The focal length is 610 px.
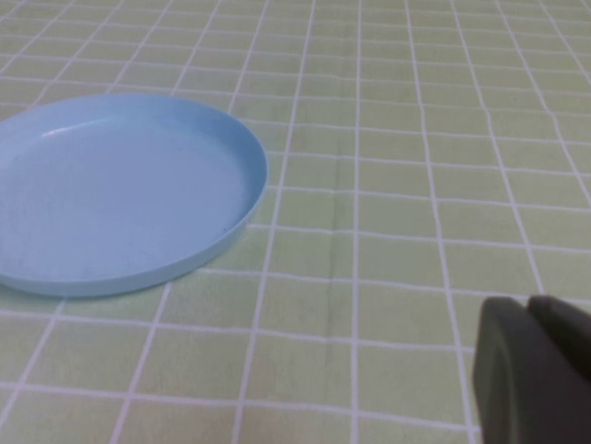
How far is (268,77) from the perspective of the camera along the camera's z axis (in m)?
0.511

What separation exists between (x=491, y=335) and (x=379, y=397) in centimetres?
17.8

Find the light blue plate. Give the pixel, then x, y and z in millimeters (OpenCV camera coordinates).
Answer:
(109, 192), at (-114, -18, 376)

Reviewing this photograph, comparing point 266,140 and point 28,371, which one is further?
point 266,140

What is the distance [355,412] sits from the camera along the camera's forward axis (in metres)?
0.263

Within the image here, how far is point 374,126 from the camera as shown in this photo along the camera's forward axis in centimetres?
45.6

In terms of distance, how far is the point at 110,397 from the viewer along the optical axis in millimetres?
266

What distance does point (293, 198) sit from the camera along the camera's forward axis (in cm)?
38.2

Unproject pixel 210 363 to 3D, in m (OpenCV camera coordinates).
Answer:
(-0.039, 0.065, 0.281)

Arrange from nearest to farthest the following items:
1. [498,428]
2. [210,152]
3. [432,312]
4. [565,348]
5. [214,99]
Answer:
1. [498,428]
2. [565,348]
3. [432,312]
4. [210,152]
5. [214,99]

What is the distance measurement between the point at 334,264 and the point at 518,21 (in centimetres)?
42.1

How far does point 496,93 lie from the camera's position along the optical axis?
50.1 centimetres

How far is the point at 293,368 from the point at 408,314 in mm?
68

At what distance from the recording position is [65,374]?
27.4 cm

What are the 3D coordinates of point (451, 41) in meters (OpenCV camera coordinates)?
(0.146, -0.170, 0.580)

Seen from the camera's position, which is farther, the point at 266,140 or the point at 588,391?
the point at 266,140

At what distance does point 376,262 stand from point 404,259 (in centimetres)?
1.6

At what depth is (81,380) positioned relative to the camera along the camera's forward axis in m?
0.272
